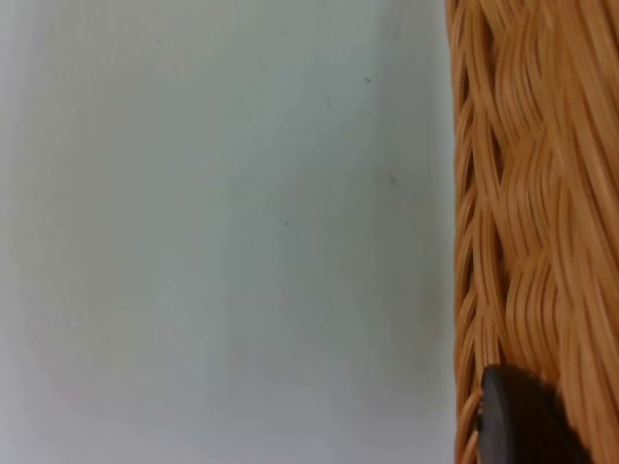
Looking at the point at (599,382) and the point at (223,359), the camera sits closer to the point at (599,382).
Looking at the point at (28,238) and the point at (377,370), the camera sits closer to the point at (28,238).
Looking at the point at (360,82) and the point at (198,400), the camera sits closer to the point at (198,400).
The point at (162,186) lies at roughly 28.8 cm from the camera.
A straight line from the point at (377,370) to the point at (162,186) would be 15.1 cm long.
